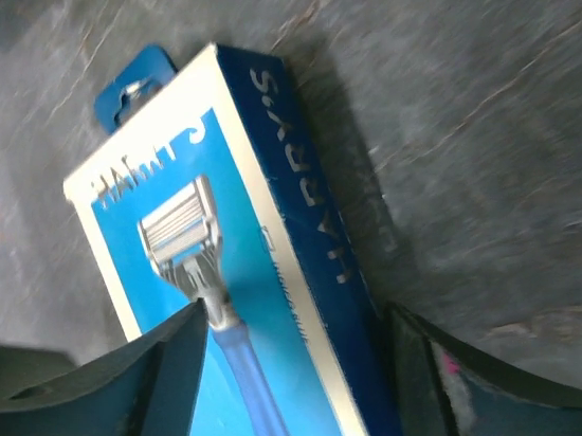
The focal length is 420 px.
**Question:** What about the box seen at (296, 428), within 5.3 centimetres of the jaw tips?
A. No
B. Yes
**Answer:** B. Yes

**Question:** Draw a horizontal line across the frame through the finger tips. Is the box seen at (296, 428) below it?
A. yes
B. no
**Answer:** A. yes

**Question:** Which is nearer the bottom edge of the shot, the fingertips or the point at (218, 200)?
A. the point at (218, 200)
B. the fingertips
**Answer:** B. the fingertips

